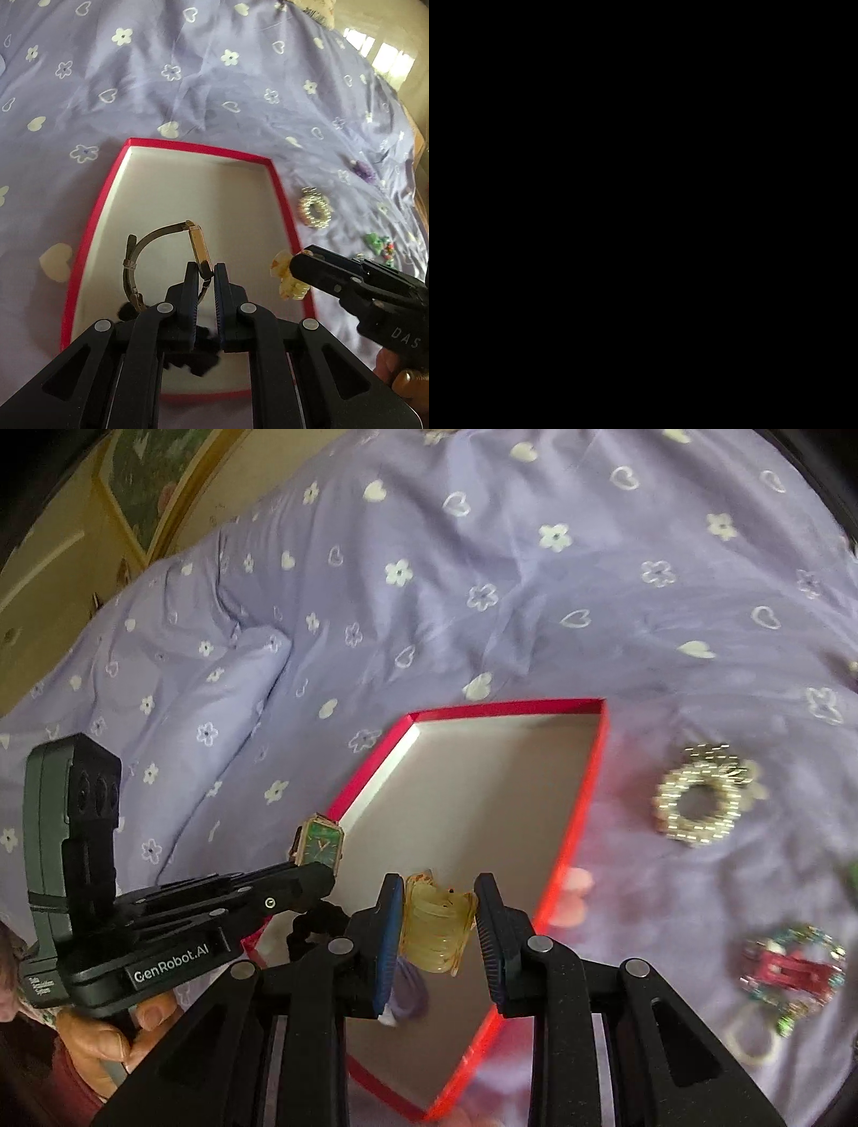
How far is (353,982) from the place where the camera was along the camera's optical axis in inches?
2.76

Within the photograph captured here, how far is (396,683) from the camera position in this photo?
1.397 feet

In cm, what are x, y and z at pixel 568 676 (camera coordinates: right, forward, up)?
(12.6, 28.1, 11.5)

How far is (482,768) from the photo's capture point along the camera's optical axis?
10.63 inches

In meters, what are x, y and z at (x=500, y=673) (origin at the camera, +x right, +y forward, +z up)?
(0.071, 0.344, 0.138)

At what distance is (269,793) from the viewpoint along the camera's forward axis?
1.343 ft

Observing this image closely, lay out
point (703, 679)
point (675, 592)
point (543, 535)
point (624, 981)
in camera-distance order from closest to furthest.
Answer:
point (624, 981) → point (703, 679) → point (675, 592) → point (543, 535)

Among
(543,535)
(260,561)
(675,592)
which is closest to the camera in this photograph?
(675,592)

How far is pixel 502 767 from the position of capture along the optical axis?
0.257m

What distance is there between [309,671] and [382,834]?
44.7cm

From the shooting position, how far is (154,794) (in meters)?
0.437

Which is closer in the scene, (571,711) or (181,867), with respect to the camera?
(571,711)

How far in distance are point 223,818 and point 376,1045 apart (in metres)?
0.420

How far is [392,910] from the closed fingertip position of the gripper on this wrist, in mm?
34

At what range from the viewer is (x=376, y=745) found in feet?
1.191

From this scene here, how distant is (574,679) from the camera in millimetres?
276

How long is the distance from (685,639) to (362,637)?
0.471m

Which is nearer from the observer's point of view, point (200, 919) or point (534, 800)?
point (200, 919)

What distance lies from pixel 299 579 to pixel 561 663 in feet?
1.717

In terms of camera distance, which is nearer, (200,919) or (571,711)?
(200,919)

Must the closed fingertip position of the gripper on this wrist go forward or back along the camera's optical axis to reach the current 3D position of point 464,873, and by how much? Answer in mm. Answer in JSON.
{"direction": "forward", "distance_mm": 82}

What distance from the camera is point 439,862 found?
0.748ft

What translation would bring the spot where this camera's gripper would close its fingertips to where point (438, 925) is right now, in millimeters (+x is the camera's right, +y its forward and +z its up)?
(0, -18, -9)

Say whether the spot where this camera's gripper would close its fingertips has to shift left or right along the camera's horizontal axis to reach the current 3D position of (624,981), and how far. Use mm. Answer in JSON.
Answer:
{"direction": "right", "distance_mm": 44}

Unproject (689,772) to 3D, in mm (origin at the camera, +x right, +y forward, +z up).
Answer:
(160, 163, 16)

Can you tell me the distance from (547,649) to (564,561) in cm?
15.4

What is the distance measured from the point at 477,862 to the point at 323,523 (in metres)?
0.578
